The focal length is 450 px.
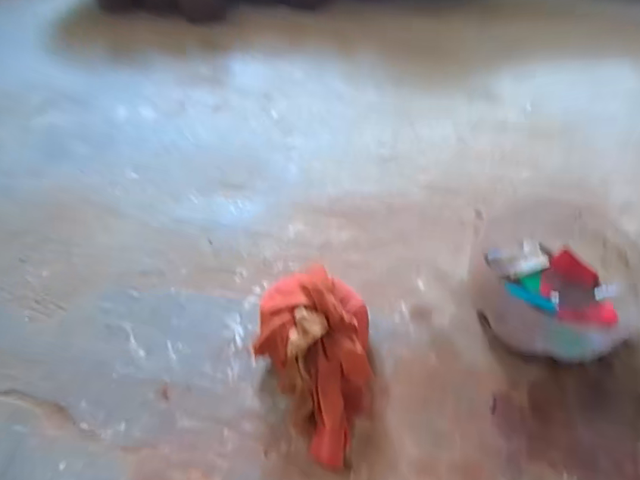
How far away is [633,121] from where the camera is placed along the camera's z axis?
1035mm

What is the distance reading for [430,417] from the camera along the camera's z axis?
608 millimetres

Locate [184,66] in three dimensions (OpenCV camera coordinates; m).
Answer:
(-0.342, -0.439, 1.155)

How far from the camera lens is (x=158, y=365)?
0.676 meters

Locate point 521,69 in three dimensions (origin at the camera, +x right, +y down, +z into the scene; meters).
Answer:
(0.534, -0.449, 1.163)

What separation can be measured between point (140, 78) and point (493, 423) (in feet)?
3.534

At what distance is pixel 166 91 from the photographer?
1.103m

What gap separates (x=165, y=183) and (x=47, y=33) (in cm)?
70.2

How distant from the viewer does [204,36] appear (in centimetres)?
125.1

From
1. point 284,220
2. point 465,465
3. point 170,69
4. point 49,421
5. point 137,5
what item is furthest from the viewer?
point 137,5

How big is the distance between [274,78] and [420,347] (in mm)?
787

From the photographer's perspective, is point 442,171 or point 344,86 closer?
point 442,171

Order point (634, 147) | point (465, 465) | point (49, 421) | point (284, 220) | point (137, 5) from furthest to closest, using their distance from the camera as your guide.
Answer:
point (137, 5) → point (634, 147) → point (284, 220) → point (49, 421) → point (465, 465)

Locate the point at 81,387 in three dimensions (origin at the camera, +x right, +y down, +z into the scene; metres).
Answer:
(-0.340, 0.211, 0.657)

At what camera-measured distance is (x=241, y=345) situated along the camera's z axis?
69.3 cm

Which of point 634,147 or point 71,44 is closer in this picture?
point 634,147

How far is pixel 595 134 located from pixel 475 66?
360 millimetres

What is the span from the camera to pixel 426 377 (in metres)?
0.647

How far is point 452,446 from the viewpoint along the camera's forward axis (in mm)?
586

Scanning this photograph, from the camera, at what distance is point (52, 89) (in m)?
1.080

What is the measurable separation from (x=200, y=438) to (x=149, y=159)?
1.967 ft

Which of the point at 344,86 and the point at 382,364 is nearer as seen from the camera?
the point at 382,364

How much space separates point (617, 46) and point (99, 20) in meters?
1.493
